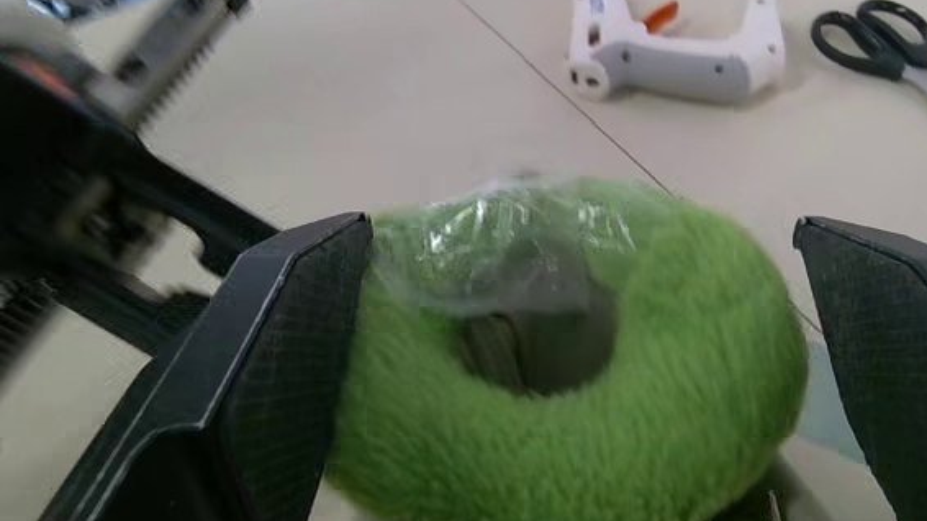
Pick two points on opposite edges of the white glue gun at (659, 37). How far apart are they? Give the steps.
Actual size: about 11.4 cm
Opposite edges: (573, 35), (784, 40)
Apparent size = sqrt((784 - 573)^2 + (40 - 35)^2) = 211 px
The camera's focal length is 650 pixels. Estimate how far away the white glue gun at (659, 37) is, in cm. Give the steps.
Depth = focal length * actual size / apparent size = 650 * 11.4 / 211 = 35.1 cm
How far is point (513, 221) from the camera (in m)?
0.103
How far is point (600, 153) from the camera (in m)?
0.342
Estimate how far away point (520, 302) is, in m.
0.097
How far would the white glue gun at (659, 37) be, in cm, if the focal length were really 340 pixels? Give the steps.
Depth = focal length * actual size / apparent size = 340 * 11.4 / 211 = 18.4 cm
